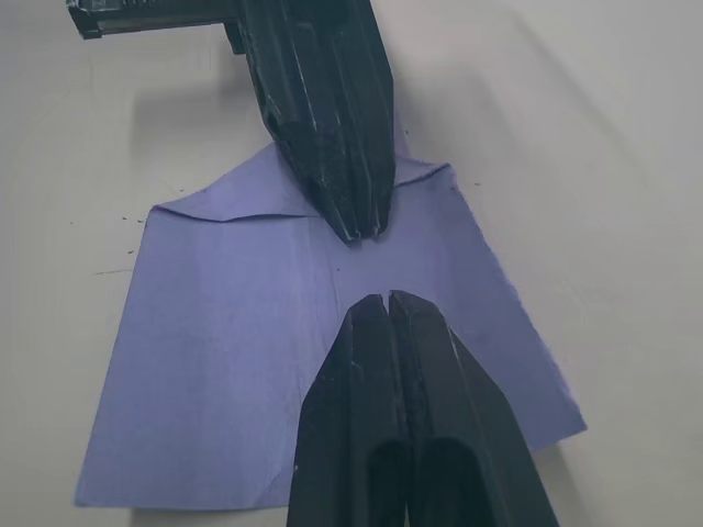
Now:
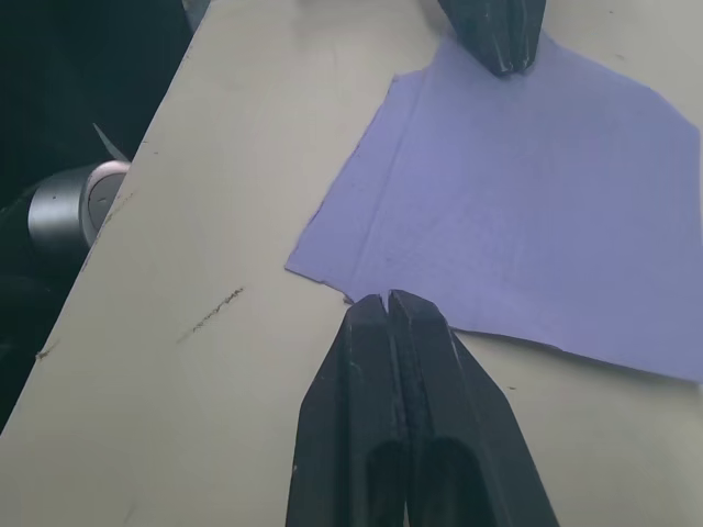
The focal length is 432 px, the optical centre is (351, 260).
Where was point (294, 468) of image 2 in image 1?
on the gripper
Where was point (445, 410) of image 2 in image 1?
on the gripper
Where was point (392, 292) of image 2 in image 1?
on the gripper
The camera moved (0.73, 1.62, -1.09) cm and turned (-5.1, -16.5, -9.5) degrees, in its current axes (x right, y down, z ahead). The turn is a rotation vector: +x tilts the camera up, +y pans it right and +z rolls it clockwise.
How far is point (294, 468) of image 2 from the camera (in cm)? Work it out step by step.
Match in image 1: it moves with the camera, so can't triangulate
Depth by eye ≈ 5.9 cm
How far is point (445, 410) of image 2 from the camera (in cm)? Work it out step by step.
Match in image 1: it moves with the camera, so can't triangulate
Depth by eye ≈ 6.0 cm
